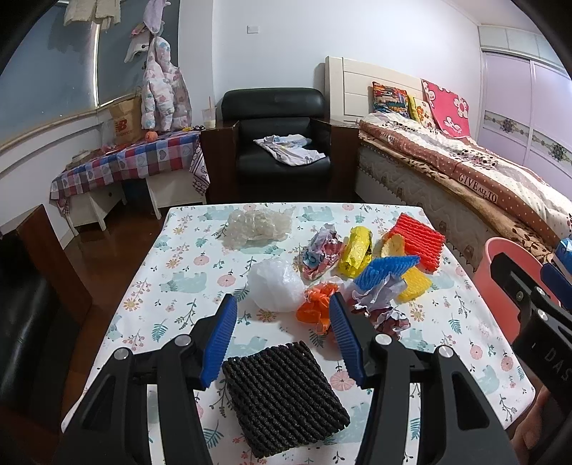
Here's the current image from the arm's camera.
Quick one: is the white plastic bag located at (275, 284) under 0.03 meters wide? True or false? false
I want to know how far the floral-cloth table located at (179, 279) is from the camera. Estimated at 27.3 centimeters.
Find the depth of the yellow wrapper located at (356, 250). Close to 28.5 centimeters.
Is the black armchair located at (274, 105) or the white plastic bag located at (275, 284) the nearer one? Closer: the white plastic bag
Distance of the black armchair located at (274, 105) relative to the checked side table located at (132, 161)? I'd say 107.5 centimeters.
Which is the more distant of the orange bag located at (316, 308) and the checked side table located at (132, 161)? The checked side table is further.
